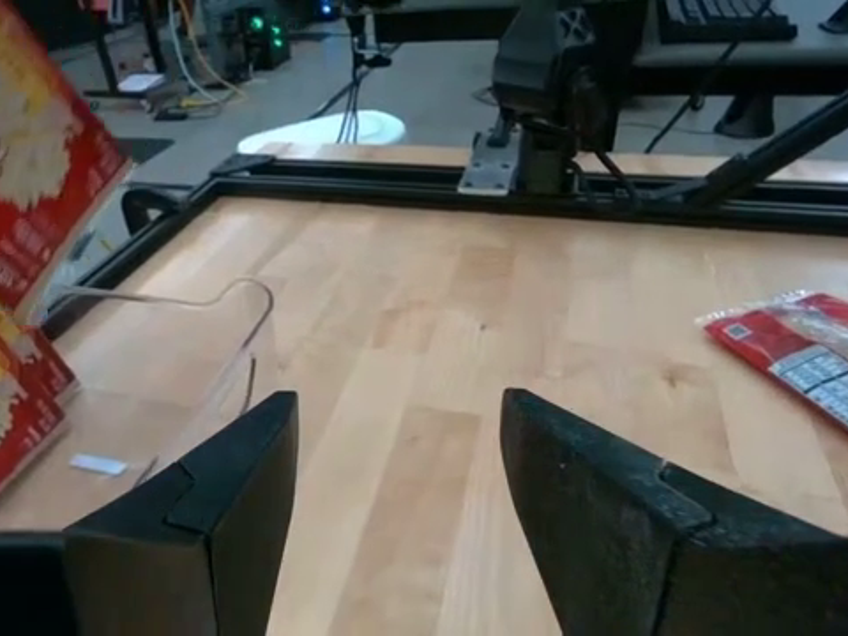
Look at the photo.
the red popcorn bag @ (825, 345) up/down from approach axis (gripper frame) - down by 3 inches
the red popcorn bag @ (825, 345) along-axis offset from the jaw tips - 9 inches
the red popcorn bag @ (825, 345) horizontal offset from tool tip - right by 12 inches
